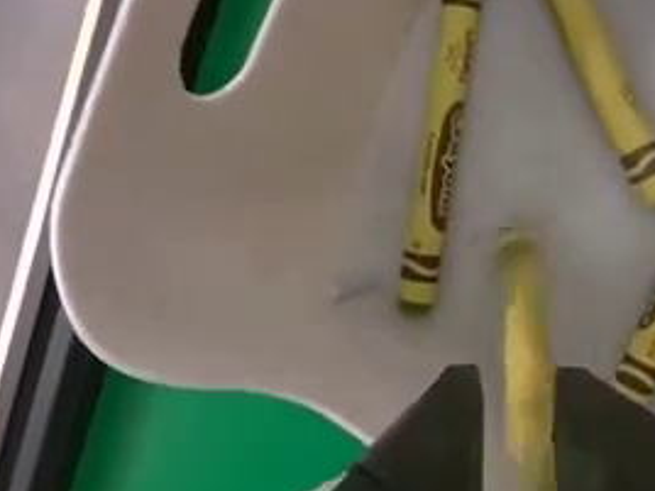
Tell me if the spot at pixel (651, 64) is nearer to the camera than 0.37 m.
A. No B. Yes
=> B
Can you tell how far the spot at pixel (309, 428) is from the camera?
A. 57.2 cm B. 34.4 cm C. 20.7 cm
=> C
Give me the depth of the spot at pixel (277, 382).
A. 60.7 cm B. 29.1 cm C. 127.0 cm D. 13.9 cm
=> D
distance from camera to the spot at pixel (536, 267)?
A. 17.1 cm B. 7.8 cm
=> A
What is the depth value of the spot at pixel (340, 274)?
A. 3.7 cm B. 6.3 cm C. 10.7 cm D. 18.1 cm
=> D
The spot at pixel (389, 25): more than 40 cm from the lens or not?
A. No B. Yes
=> A
